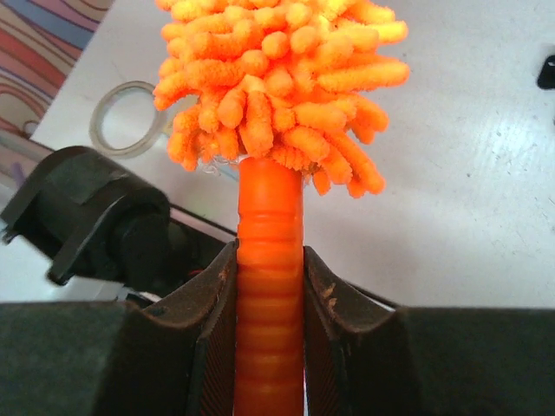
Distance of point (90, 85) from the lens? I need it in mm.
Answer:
The depth is 420 mm.
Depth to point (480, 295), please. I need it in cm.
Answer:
Approximately 26.4 cm.
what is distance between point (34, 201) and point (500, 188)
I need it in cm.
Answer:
Looks like 33.9 cm.
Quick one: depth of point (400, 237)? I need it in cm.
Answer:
About 28.9 cm.
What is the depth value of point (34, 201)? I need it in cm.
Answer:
20.4 cm, roughly.
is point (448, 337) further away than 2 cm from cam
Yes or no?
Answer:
Yes.
